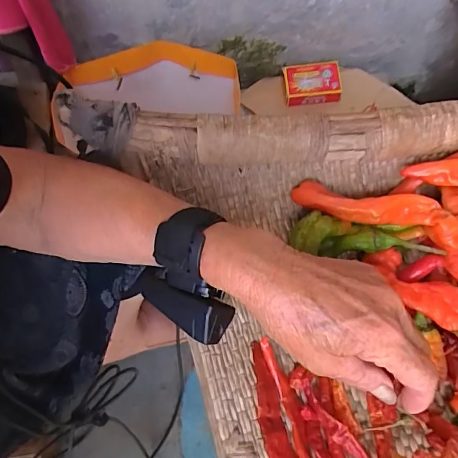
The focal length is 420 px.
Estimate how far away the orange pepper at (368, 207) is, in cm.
34.7
